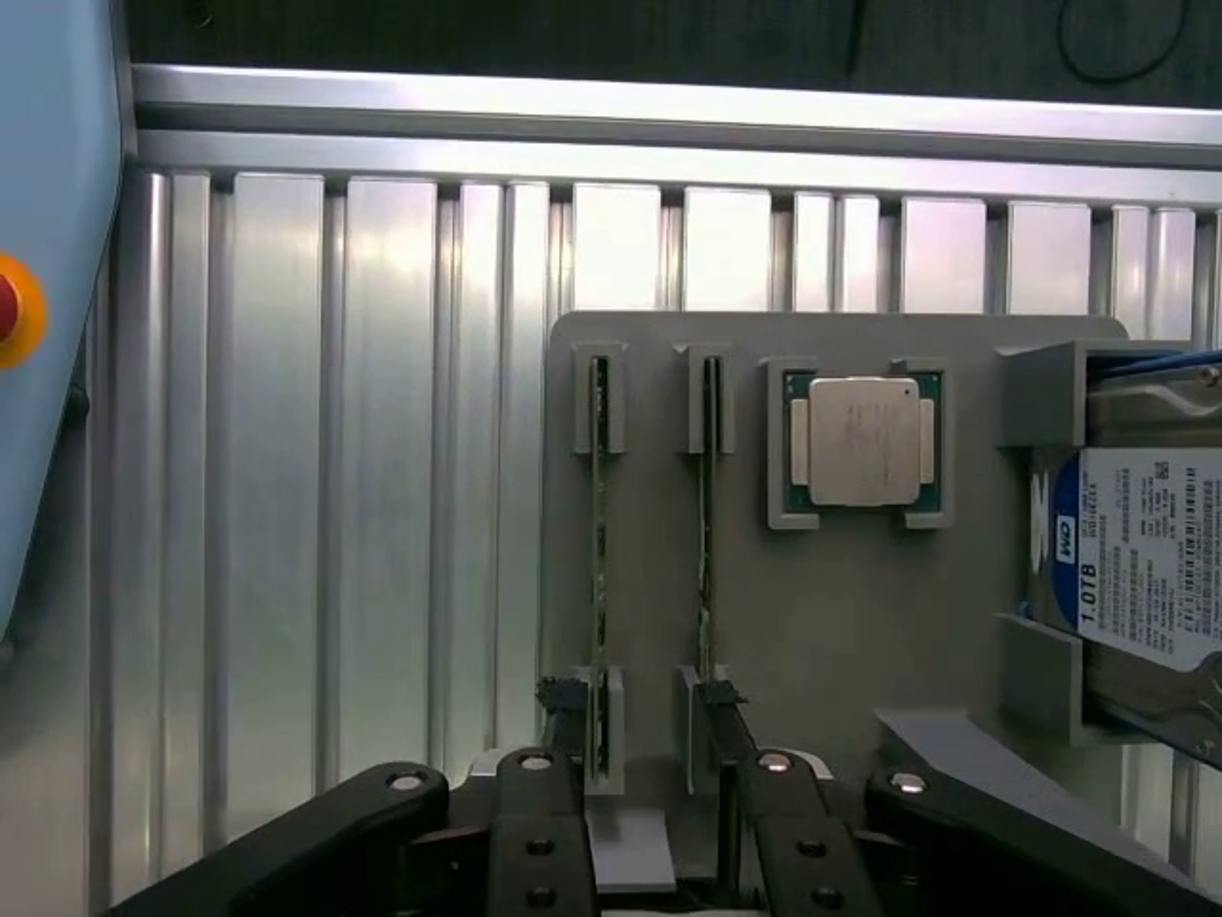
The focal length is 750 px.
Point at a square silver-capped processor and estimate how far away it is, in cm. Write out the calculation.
Location: (863, 425)
Edge pixels: (863, 379), (863, 505)
Apparent size = 505 − 379 = 126 px
Real size ≈ 4.2 cm
Distance from the camera = focal length × real size ÷ apparent size = 750 × 4.2 ÷ 126 = 25.0 cm
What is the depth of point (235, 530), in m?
0.264
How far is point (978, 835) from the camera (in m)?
0.088
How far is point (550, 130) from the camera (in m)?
0.271
